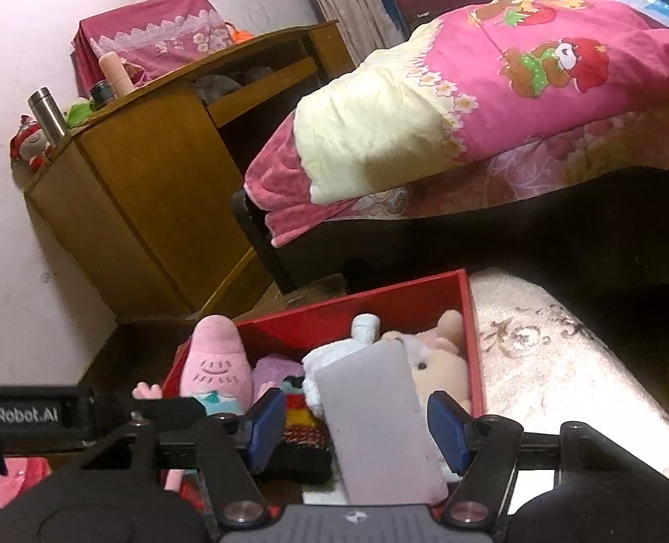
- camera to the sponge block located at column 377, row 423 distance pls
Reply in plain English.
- Looking through the camera, the sponge block located at column 377, row 423 is about 20.2 cm away.
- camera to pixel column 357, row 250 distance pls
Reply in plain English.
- Looking through the camera, pixel column 357, row 250 is about 47.9 cm away.
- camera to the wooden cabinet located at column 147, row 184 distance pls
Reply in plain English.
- Looking through the camera, the wooden cabinet located at column 147, row 184 is about 75.2 cm away.
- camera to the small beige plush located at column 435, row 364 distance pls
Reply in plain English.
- Looking through the camera, the small beige plush located at column 435, row 364 is about 24.1 cm away.
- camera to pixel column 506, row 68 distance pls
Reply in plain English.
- Looking through the camera, pixel column 506, row 68 is about 29.7 cm away.
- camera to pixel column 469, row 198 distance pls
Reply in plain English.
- Looking through the camera, pixel column 469, row 198 is about 37.4 cm away.
